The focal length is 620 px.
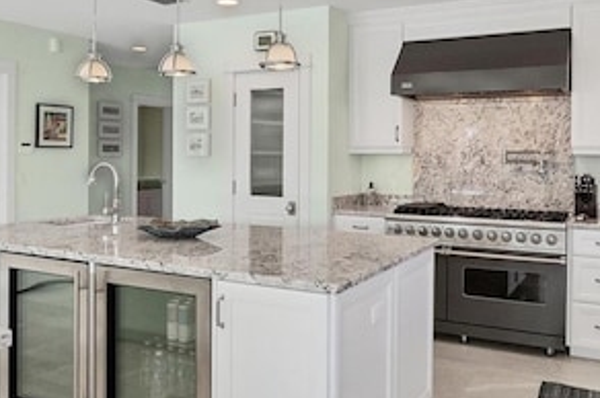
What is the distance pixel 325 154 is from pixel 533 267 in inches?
64.6

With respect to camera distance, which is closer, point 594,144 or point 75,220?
point 75,220

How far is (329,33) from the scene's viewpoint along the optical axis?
466 cm

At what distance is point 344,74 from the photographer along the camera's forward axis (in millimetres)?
4919

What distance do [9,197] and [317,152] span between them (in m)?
2.75

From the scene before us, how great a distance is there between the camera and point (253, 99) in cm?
500

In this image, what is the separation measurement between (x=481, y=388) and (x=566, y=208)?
1723mm

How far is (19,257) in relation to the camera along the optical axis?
276 centimetres

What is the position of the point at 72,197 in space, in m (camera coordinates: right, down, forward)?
(-2.22, -0.02, 5.95)

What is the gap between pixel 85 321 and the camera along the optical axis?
2.58 meters

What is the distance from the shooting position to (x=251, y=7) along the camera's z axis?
4610 millimetres

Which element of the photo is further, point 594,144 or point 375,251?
point 594,144

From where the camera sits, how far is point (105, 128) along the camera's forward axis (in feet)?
24.7

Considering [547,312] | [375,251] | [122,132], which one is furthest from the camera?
[122,132]

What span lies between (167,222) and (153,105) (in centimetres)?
534

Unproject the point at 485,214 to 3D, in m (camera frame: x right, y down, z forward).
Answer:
(1.31, 0.09, 4.44)

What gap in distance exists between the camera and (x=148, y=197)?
28.5ft

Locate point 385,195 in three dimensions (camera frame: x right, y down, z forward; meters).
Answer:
(0.71, -0.04, 5.26)

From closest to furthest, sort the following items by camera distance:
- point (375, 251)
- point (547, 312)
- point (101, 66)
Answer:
point (375, 251), point (101, 66), point (547, 312)

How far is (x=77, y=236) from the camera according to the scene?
293 centimetres

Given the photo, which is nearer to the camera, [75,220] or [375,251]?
[375,251]

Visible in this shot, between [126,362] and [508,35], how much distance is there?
3.42 meters

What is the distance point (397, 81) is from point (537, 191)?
1346 mm
